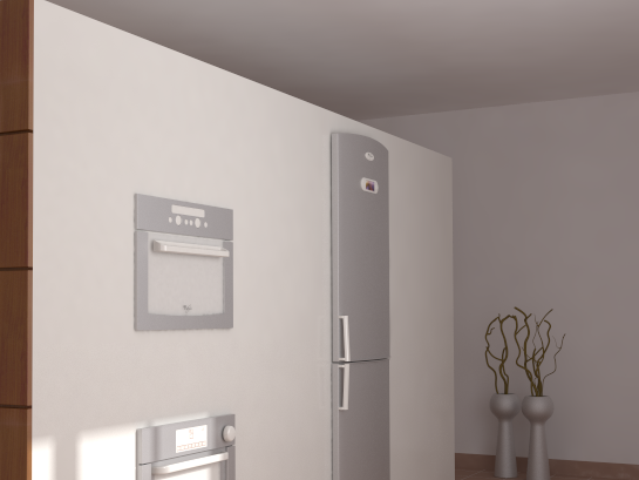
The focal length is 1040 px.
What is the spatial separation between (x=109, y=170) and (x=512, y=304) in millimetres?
4358

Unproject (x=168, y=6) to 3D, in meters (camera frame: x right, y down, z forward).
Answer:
(-0.71, -1.08, 4.85)

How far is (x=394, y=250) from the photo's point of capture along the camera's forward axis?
5.45m

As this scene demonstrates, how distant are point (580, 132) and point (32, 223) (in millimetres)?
4822

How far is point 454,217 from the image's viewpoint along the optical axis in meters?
7.38

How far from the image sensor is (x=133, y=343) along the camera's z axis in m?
3.40

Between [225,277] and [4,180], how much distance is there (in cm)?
111

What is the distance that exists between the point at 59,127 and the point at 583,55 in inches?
144

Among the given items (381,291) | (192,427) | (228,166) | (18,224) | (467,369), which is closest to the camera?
(18,224)

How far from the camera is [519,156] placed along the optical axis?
23.6 ft

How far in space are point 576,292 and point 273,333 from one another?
3296 millimetres

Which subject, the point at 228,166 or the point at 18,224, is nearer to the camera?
the point at 18,224

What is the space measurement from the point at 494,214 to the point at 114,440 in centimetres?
445

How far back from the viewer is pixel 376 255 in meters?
5.07

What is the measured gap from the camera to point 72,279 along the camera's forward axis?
3.14 m

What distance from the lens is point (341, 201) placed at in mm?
4789

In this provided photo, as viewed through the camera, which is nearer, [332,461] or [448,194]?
[332,461]

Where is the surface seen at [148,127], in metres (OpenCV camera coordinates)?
(-0.58, -0.38, 3.53)

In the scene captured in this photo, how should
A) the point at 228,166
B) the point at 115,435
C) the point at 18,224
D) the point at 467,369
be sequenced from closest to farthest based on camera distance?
the point at 18,224 < the point at 115,435 < the point at 228,166 < the point at 467,369

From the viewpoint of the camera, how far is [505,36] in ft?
18.0

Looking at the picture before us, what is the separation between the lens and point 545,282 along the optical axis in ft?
23.2

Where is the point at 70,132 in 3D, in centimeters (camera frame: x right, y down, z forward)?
(-76, -33, 316)

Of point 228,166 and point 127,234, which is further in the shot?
point 228,166
